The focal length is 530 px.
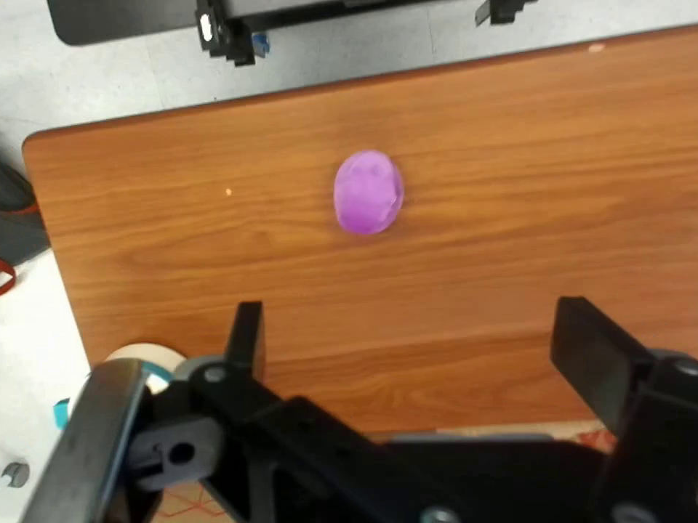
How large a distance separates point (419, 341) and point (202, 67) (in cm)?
89.6

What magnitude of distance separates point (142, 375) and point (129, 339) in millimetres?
458

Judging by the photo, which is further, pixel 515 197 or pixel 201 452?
pixel 515 197

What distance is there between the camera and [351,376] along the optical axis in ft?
1.729

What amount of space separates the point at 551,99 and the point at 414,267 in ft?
0.581

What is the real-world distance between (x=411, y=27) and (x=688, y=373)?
1085mm

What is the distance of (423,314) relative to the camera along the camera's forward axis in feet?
1.649

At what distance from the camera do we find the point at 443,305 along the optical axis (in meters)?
0.498

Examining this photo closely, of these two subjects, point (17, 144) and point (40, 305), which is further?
point (40, 305)

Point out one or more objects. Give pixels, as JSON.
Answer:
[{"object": "pot", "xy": [145, 353]}]

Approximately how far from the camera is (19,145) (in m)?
1.221

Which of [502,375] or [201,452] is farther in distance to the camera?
[502,375]

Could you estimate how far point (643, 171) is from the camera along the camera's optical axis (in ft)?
1.482

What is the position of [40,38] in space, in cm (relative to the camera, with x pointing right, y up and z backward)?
(-68.7, 49.7, -115.1)

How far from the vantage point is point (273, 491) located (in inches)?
3.77

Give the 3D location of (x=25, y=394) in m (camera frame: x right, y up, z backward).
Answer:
(-0.897, -0.368, -1.427)

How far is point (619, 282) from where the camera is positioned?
0.482 meters

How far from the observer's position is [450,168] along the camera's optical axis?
45.9 cm
